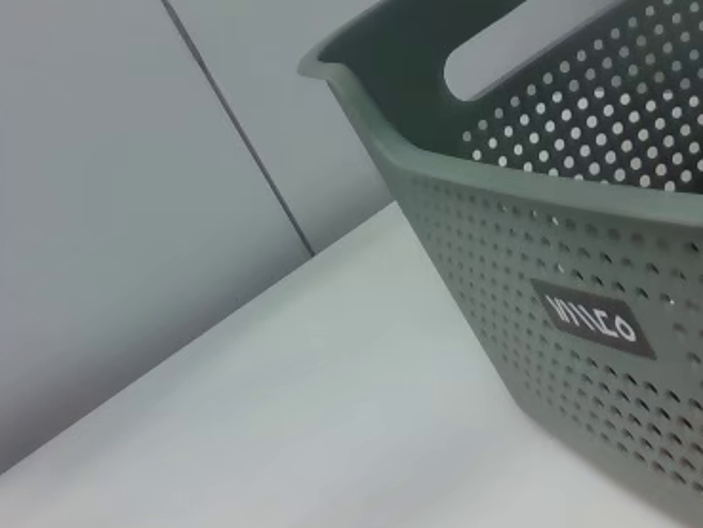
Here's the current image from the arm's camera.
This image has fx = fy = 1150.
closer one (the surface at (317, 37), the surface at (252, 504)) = surface at (252, 504)
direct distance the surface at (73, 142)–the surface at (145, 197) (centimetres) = 7.0
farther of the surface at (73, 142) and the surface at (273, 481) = surface at (73, 142)
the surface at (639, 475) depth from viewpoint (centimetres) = 43.1
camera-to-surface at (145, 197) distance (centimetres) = 87.1
